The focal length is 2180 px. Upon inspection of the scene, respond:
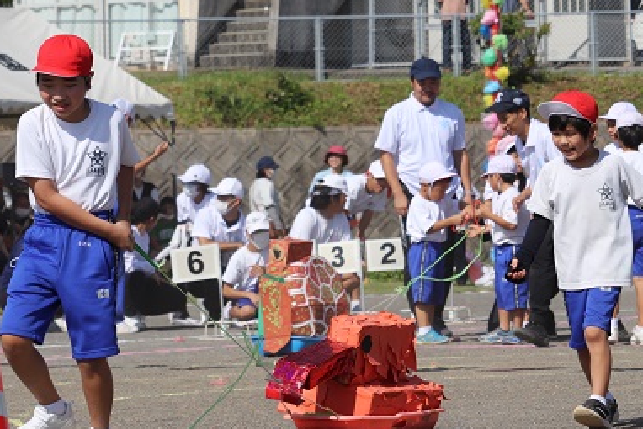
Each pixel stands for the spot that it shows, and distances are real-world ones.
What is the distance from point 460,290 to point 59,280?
16578mm

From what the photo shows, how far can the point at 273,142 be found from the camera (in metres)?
32.5

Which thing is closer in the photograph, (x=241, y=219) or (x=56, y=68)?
(x=56, y=68)

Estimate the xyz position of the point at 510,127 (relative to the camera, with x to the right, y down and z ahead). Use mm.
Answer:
(1539, -711, 17703)

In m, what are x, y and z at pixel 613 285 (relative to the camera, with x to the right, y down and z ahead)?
(1.48, 0.36, 11.06)

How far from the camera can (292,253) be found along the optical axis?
16532 mm

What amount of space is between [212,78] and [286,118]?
5.85ft

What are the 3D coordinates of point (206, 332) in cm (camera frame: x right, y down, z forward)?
(-104, 107, 1970)

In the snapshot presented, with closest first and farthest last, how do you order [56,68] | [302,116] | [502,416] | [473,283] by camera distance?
[56,68] → [502,416] → [473,283] → [302,116]

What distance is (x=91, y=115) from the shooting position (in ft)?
32.9

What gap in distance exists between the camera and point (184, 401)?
12986mm

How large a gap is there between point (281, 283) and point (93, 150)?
6.28 meters

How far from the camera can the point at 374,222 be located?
31298 millimetres

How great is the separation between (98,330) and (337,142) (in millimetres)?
22735

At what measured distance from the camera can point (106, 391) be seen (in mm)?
9759

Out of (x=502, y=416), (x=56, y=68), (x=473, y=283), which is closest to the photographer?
(x=56, y=68)

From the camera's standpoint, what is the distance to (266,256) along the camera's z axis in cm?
2014

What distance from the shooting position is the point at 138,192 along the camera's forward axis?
86.2 feet

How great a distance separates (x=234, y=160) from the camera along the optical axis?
32.4 meters

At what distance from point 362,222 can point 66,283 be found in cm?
1512

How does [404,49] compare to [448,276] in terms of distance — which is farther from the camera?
[404,49]

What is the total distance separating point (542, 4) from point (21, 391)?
76.0 feet

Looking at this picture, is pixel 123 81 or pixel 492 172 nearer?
pixel 492 172
